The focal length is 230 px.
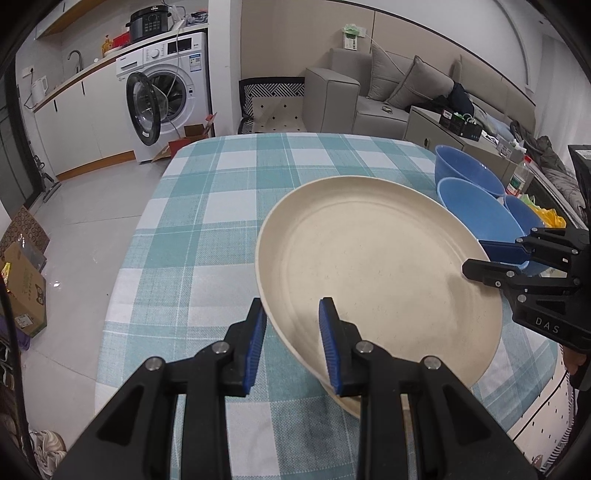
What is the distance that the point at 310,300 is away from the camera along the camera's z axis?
0.143 m

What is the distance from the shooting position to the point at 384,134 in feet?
3.714

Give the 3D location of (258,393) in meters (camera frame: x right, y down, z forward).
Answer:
(-0.030, 0.127, 0.164)

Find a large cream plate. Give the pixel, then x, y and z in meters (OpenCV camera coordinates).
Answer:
(369,259), at (0.059, 0.011, 0.170)

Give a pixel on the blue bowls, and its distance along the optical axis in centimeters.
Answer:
(477, 211), 26.8 centimeters

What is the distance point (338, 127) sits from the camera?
1.120 m

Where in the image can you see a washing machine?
(166, 89)

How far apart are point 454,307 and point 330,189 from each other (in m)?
0.148

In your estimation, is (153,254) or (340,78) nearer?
(153,254)

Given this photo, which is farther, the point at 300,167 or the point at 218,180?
the point at 300,167

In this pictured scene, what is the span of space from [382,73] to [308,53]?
0.589 meters

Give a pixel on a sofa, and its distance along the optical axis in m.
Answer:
[399, 92], 1.179 m

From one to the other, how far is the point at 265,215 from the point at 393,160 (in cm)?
34.4

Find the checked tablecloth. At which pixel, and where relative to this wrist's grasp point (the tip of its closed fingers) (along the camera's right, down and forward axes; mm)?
[207,229], offset (-115, -56, 158)

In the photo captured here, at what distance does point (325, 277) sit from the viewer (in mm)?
155

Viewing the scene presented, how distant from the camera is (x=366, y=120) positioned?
42.53 inches

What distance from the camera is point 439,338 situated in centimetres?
13.3

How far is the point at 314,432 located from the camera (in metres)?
0.141

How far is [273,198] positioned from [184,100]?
1245 millimetres

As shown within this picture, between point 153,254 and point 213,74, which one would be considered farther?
point 213,74

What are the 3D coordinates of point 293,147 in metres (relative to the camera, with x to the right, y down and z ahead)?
(0.000, -0.213, 0.463)

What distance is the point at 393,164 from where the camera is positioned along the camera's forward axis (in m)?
0.448
